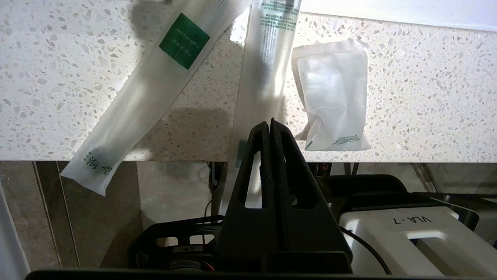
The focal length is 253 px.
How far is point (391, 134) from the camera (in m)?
0.242
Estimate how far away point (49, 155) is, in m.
0.206
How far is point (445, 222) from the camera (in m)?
0.377
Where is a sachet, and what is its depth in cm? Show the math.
Pixel: (333, 97)
Opposite edges: (329, 43), (338, 150)
Apparent size = √((338 − 329)² + (150 − 43)²) = 107 px
True size ≈ 8.6 cm
Distance from the camera = focal length × true size / apparent size = 253 × 8.6 / 107 = 20.3 cm
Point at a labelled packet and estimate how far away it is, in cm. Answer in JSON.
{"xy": [155, 90], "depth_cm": 18.2}
